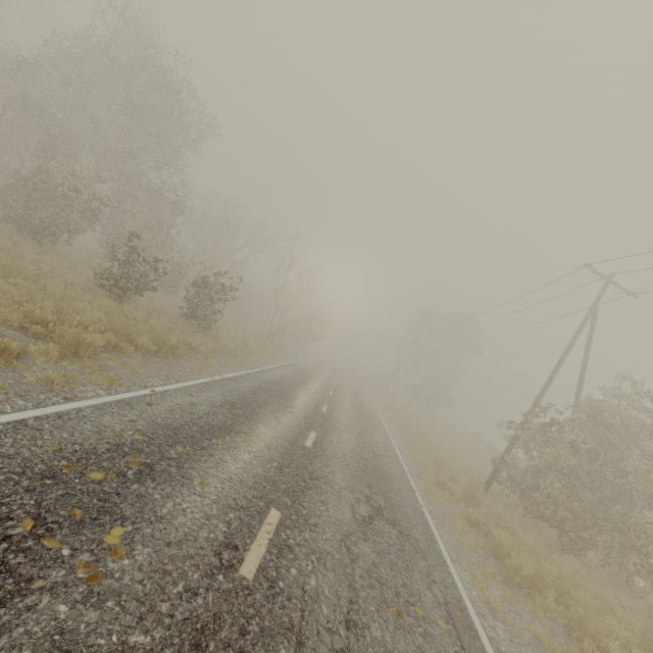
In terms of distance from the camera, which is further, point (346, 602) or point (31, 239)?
point (31, 239)

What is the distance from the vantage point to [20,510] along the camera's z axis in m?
3.05

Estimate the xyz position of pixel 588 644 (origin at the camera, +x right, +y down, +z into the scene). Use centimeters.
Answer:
(495, 601, 617)

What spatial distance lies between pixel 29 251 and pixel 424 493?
1831 cm

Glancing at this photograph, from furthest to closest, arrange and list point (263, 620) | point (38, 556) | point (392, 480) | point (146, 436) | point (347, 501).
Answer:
1. point (392, 480)
2. point (347, 501)
3. point (146, 436)
4. point (263, 620)
5. point (38, 556)

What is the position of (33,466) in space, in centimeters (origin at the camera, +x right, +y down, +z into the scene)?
(-325, 156, 362)

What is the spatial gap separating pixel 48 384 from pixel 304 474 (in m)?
5.00

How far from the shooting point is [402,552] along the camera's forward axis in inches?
234

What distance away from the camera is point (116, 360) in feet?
27.1

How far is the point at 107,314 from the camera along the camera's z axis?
11133mm

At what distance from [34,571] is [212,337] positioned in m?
14.2

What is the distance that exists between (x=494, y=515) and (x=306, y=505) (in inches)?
331

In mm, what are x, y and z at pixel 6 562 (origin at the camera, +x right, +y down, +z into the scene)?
(-2524, 1864, 2576)

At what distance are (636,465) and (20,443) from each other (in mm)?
17407

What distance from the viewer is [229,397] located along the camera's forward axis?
9266 mm

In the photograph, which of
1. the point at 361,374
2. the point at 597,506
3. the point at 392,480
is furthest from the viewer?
the point at 361,374

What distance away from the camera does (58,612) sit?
7.95 feet

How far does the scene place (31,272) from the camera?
10680 millimetres

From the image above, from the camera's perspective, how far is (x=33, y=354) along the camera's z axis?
6.34 metres

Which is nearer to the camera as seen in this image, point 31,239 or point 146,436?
point 146,436

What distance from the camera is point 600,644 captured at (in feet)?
21.7

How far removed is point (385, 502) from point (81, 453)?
20.7 ft

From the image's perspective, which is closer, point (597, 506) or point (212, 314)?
point (597, 506)
